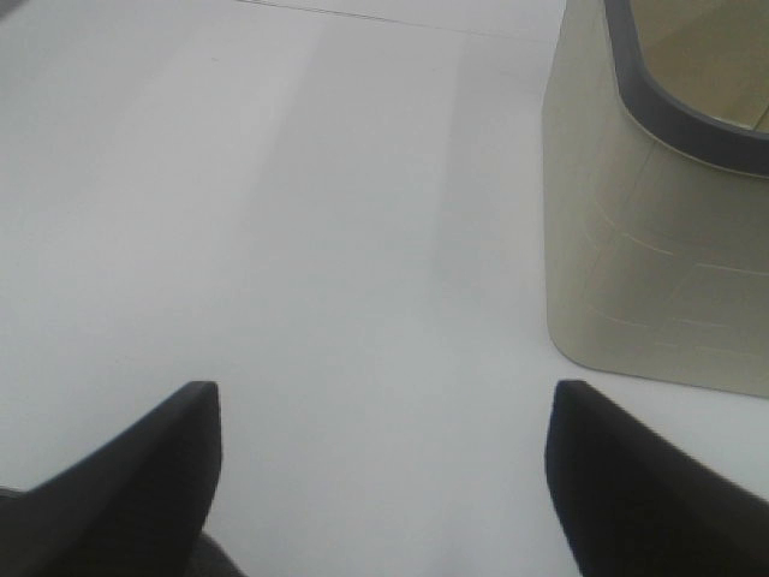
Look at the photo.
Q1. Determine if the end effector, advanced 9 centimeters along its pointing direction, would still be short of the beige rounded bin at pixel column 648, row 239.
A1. yes

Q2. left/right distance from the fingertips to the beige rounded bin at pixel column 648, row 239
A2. 13.5 centimeters to the right

